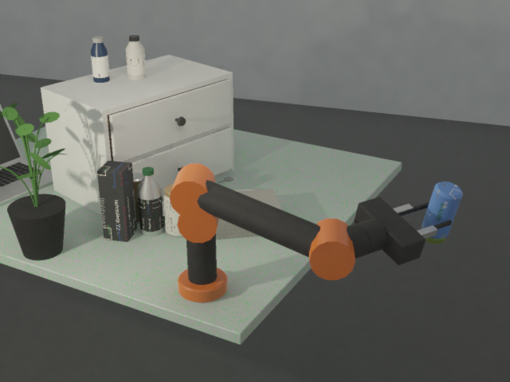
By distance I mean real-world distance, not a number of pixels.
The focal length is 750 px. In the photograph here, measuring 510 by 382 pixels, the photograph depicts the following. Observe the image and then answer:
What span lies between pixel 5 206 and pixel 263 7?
3501mm

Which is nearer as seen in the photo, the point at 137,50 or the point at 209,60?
the point at 137,50

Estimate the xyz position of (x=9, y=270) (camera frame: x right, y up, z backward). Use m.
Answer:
(-1.127, -0.365, -3.442)

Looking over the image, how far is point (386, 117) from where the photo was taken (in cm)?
528.3

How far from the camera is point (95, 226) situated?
2070mm

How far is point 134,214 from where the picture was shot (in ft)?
6.61

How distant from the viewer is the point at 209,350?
2.90 m

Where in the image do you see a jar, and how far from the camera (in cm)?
(442, 209), 160.8 cm

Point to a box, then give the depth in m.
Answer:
[117, 200], 1.941 m

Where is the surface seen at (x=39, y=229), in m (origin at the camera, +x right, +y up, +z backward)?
(-0.533, -0.096, -1.851)

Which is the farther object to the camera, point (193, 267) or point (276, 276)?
point (276, 276)

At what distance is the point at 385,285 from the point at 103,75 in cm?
170.9

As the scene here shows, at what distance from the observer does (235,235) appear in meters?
2.00

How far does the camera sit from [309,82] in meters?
5.44

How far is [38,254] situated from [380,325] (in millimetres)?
1613

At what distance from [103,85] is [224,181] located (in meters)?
0.47

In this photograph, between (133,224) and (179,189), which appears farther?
(133,224)

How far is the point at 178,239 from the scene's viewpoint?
6.575 feet

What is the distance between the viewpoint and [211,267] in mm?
1726
